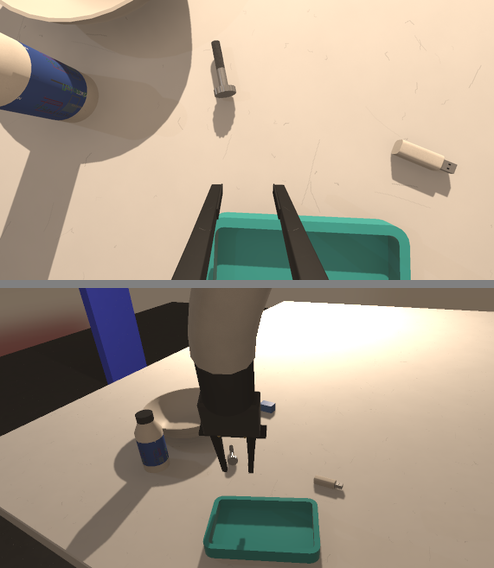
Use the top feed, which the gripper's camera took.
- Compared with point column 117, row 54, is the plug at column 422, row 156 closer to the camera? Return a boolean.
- true
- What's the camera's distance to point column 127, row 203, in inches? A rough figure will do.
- Point column 127, row 203 has a depth from the camera of 8 inches.
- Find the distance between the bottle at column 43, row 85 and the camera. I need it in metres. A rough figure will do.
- From the viewpoint of this photo, the bottle at column 43, row 85 is 0.17 metres away.
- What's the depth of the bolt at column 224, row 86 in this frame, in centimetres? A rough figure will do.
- Seen from the camera, the bolt at column 224, row 86 lies at a depth of 20 centimetres.
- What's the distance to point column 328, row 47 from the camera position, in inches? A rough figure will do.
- The depth of point column 328, row 47 is 8 inches.
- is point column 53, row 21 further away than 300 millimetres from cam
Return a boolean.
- false
